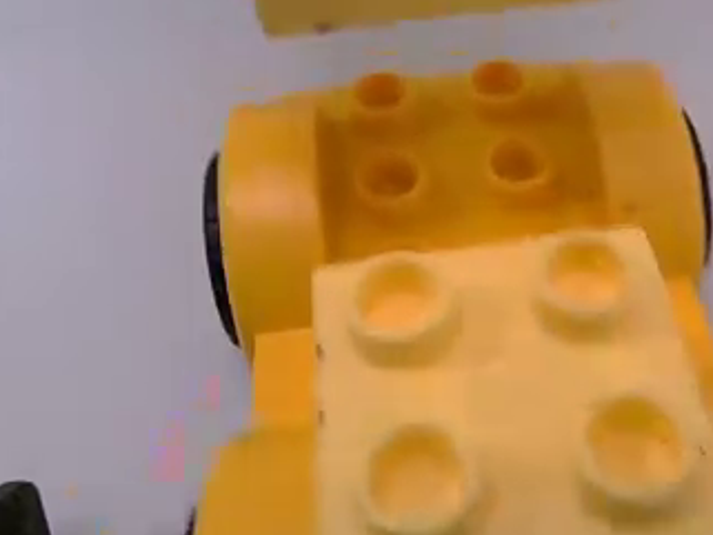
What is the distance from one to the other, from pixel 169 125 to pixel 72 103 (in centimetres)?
2.1

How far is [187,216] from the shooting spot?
143 millimetres

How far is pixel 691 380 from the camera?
7.0 centimetres

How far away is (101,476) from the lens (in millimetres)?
118

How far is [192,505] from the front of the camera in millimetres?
113

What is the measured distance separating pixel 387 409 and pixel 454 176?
0.044 metres

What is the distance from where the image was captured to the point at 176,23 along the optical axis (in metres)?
0.175

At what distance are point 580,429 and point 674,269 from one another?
3.8 cm

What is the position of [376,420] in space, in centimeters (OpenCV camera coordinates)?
(0.2, 1.2, 7.2)

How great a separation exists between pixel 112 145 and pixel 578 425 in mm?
111

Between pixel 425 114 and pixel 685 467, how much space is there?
0.065 metres

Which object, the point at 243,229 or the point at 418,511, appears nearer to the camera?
the point at 418,511

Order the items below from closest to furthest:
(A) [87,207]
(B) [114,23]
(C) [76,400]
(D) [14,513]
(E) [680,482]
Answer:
(E) [680,482]
(D) [14,513]
(C) [76,400]
(A) [87,207]
(B) [114,23]

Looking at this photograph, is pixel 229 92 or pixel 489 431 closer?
pixel 489 431

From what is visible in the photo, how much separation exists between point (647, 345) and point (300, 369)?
3.9 centimetres

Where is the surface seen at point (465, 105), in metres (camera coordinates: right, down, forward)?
(0.015, -0.022, 0.115)

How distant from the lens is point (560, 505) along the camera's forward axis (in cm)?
6.6

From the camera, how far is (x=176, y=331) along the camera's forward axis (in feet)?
0.425

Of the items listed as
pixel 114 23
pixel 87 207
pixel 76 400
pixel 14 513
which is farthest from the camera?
pixel 114 23

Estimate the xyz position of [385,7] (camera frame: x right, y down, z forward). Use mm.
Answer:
(3, -23, 75)

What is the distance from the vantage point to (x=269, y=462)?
0.258 feet

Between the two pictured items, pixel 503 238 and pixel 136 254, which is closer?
pixel 503 238

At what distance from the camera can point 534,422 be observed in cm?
7.0
